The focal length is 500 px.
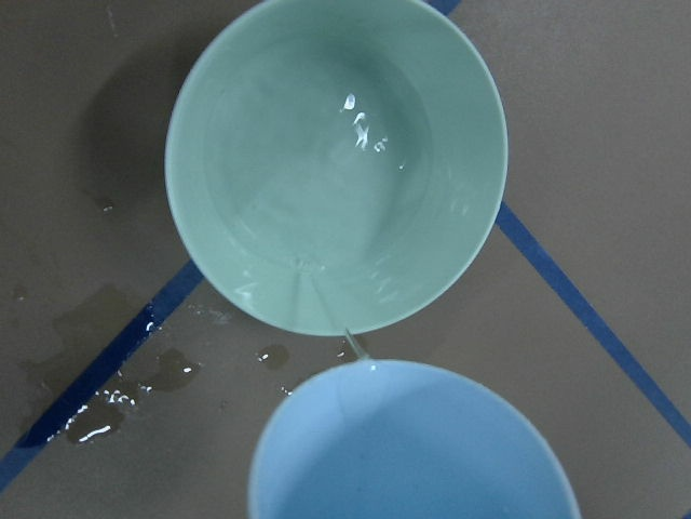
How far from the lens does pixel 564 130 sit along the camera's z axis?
237 mm

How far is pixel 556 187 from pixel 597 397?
0.441 ft

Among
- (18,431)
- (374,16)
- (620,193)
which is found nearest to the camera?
(374,16)

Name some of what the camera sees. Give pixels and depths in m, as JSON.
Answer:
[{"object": "bowl", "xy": [336, 162], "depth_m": 0.208}]

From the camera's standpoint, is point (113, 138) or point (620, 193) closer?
point (113, 138)

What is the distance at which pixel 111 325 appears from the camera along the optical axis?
8.15 inches

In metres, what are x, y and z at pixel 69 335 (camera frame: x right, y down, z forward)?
(-0.113, 0.032, 0.204)

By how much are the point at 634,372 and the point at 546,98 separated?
17.6 cm

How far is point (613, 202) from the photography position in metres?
0.257

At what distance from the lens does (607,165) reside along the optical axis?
0.249 m

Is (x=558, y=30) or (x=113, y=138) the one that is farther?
(x=558, y=30)

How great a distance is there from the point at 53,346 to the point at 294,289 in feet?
0.333

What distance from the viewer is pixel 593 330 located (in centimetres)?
27.8

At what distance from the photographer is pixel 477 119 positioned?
0.186 m

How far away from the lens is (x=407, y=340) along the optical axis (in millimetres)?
247

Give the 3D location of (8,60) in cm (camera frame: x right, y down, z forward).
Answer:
(-11.6, -6.8, 17.1)

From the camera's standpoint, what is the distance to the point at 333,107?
19.9 centimetres

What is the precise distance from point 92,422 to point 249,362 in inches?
2.82
